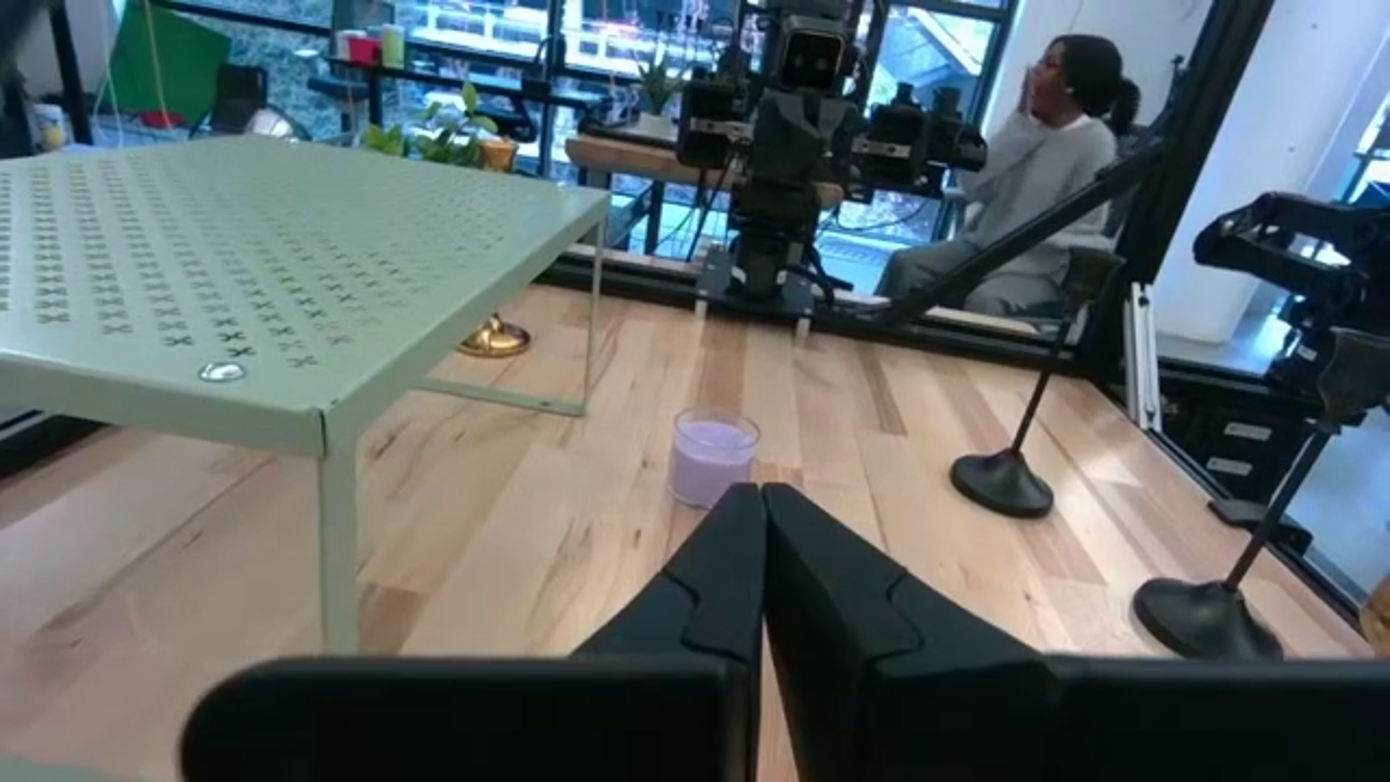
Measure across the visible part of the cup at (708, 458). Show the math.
True span ≈ 4.8 cm
Edge pixels: (671, 454), (749, 463)
Span in pixels = √((749 - 671)² + (463 - 454)²) = 79 px
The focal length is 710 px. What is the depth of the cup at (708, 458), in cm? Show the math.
Depth = focal length · true span / span in pixels = 710 · 4.8 / 79 = 43.1 cm
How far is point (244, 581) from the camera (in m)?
0.322
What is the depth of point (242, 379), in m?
0.167
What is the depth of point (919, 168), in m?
0.584
